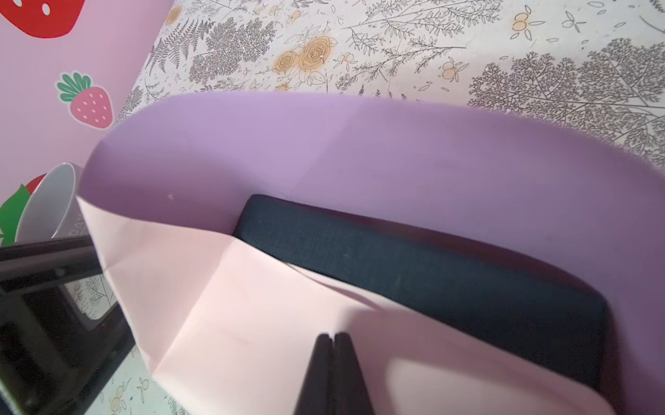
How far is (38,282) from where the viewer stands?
0.113 meters

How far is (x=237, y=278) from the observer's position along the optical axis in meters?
0.130

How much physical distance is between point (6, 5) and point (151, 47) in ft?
0.598

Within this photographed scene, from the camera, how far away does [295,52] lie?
0.355 m

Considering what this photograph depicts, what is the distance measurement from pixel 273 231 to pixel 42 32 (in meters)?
0.600

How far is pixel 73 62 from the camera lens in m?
0.505

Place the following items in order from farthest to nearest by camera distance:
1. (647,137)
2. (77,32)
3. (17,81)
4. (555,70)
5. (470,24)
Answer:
(77,32)
(17,81)
(470,24)
(555,70)
(647,137)

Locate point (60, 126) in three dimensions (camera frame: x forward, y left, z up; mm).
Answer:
(508, 441, 126)

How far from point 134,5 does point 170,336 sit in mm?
663

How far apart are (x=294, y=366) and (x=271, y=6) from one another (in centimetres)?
43.2

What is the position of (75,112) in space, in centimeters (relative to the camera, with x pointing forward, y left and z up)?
(52.2, 43.0, 15.2)

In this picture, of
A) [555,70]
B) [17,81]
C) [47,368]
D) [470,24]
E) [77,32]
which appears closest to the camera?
[47,368]

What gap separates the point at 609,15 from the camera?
20.9 cm

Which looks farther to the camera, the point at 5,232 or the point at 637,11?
the point at 5,232

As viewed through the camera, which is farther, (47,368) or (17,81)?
(17,81)

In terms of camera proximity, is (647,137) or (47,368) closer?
(47,368)

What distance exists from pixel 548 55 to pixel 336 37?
201 mm

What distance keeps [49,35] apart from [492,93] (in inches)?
25.04

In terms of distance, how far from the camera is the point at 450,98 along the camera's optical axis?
249 millimetres

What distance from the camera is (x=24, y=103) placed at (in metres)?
0.469

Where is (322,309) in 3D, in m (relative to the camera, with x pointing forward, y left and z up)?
(0.112, 0.004, -0.032)

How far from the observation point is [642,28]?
0.198m

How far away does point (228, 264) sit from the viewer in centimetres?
13.3
